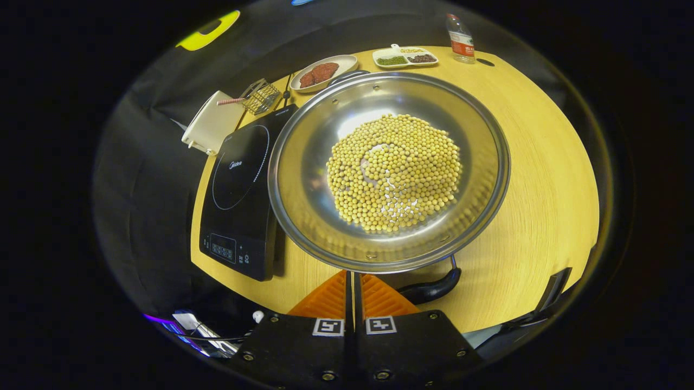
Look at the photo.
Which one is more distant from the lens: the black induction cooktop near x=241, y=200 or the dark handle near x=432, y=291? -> The black induction cooktop.
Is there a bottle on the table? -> Yes, a clear bottle with a red label stands near the back of the table.
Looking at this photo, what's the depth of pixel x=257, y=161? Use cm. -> 25.9 cm.
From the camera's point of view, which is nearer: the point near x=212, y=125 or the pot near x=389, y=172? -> The pot.
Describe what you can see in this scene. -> A wooden table holds a large metal pan full of small, round, pale yellow pieces that look like beans, next to a black cooktop. Behind them are a plate of reddish food, a white divided dish and a clear bottle with a red label. The gripper's orange fingers are at the bottom of the view.
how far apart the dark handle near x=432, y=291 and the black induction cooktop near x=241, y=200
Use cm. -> 30.3 cm.
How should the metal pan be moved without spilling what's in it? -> Grip it firmly by its handle and keep it level as you move it slowly.
